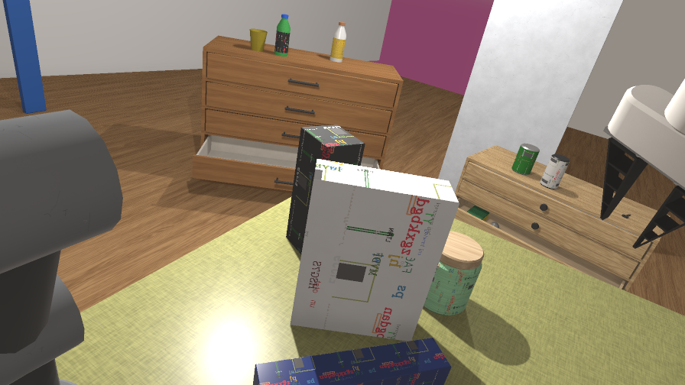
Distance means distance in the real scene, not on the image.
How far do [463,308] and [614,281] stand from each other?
1322mm

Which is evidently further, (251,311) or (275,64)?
(275,64)

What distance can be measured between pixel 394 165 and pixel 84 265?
1.770 meters

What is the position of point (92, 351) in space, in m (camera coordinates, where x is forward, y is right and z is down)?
(0.460, -0.269, 0.171)

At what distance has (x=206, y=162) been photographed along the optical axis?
1784 millimetres

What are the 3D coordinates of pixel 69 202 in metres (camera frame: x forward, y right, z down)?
(0.204, -0.130, 0.005)

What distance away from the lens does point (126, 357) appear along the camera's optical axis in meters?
0.461

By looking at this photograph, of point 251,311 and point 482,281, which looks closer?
point 251,311

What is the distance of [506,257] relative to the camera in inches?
30.39

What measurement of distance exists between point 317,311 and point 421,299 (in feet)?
0.421

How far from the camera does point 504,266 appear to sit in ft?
2.436

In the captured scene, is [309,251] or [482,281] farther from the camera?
[482,281]

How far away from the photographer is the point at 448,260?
56.5cm

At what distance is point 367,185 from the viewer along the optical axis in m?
0.453

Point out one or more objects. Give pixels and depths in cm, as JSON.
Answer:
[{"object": "box", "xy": [371, 249], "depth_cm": 48.4}, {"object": "jar", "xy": [455, 275], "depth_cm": 56.7}]

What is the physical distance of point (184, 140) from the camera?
245.6 centimetres

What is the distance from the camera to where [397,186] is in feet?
1.523

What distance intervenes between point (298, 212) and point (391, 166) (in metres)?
2.049
